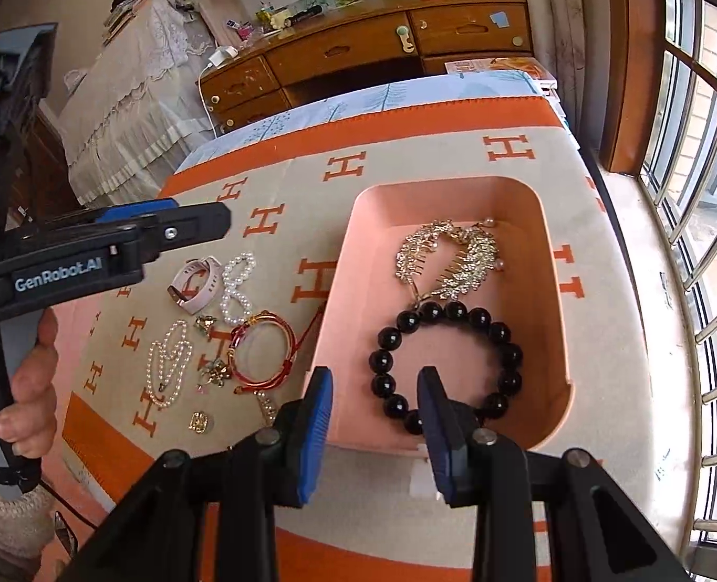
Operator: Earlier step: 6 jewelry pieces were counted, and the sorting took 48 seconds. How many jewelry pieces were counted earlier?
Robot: 6 jewelry pieces were counted earlier.
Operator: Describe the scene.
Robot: A table with a beige and orange H-patterned cloth holds a pink tray and assorted jewelry. A black beaded bracelet and a sparkly gold hair ornament are in the tray, while pearl strands, a red bracelet and small trinkets lie to its left. A wooden dresser stands behind the table, and there is a barred window on the right.
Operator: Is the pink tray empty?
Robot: No, the pink tray has jewelry in it.
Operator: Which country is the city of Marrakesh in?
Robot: Marrakesh is in Morocco.
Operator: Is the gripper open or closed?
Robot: The gripper is open.
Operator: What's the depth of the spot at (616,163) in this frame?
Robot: The depth of the spot at (616,163) is 0.585 meters.
